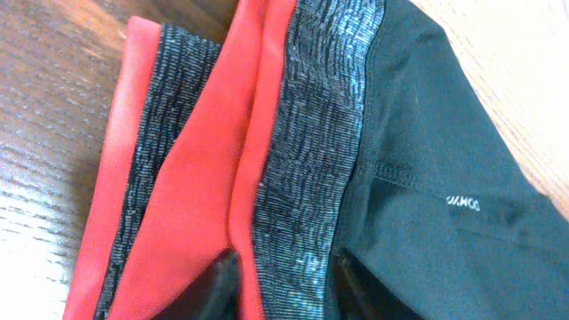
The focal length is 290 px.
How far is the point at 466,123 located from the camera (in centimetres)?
19.1

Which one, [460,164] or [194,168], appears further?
[460,164]

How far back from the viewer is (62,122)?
0.302 ft

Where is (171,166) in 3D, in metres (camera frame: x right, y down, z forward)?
(-0.040, 0.002, 0.099)

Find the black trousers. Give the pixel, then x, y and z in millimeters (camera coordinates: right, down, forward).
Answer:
[445,106], at (100, -34, 180)

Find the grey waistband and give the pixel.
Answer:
(310, 160)

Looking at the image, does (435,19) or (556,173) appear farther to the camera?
(556,173)

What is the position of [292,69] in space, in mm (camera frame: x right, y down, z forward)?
(2, -36, 116)

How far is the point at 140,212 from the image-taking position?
9.8 centimetres

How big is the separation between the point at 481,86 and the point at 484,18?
0.151 ft

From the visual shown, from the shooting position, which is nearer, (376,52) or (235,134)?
(235,134)

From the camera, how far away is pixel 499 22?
8.00 inches

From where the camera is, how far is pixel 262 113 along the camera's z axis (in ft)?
0.367

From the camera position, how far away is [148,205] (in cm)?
9.7

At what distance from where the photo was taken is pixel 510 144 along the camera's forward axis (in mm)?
221

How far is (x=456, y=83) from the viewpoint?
18.3 centimetres

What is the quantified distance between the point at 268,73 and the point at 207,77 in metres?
0.023

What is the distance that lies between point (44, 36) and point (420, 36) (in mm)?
171

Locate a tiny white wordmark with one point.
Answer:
(462, 204)

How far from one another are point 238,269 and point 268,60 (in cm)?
7.7
